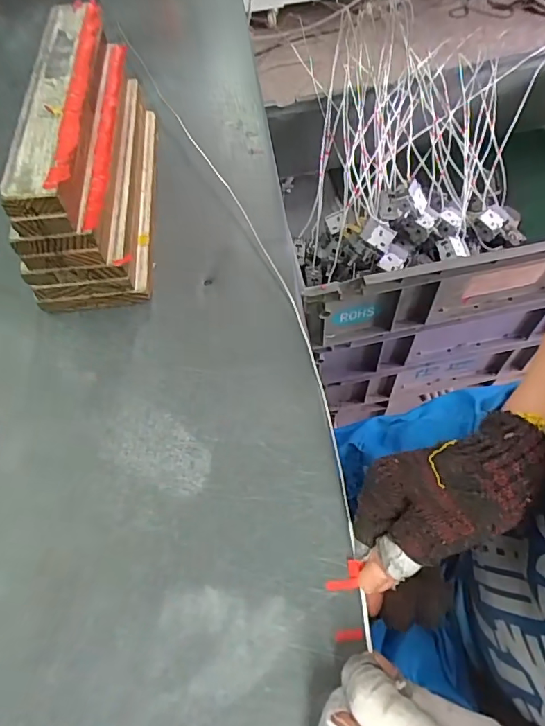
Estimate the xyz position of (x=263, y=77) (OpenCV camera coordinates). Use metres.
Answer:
(-0.036, -1.196, 1.944)

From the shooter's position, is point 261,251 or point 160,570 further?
point 261,251

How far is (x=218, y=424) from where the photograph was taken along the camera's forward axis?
0.35 metres

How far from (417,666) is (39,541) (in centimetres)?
30.9

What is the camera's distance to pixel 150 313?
0.40m

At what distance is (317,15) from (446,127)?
149.0 cm

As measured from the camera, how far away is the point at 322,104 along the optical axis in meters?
0.77

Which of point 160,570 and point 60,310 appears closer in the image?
point 160,570

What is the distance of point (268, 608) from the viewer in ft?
0.95

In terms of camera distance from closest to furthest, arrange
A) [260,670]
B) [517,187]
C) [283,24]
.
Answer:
[260,670] < [517,187] < [283,24]

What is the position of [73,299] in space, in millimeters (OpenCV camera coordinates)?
(-168, -54, 394)

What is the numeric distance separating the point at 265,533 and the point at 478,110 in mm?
727

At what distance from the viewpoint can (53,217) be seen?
31.8cm

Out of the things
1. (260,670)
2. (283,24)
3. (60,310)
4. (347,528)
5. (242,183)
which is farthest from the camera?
(283,24)

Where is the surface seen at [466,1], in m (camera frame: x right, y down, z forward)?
(0.726, -1.352, 1.742)

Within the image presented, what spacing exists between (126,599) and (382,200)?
0.59m

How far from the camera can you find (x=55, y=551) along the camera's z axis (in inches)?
12.12

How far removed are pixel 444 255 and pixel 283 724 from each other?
57.5 centimetres

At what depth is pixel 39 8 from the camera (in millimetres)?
695

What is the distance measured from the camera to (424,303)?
26.47 inches

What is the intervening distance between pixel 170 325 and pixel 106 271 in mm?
67

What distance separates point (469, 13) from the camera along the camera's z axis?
1753 millimetres

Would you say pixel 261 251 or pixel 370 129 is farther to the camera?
pixel 370 129
